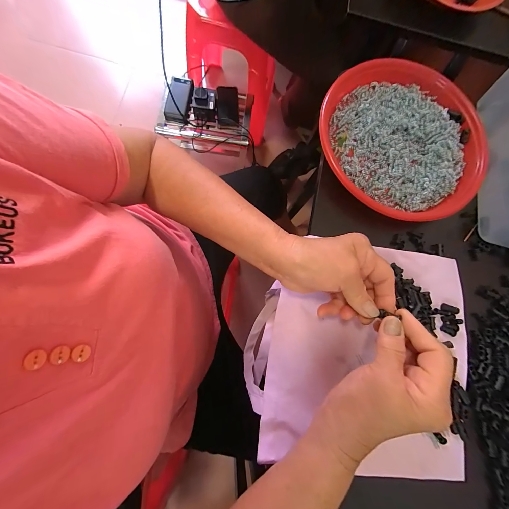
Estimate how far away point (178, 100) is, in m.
0.782
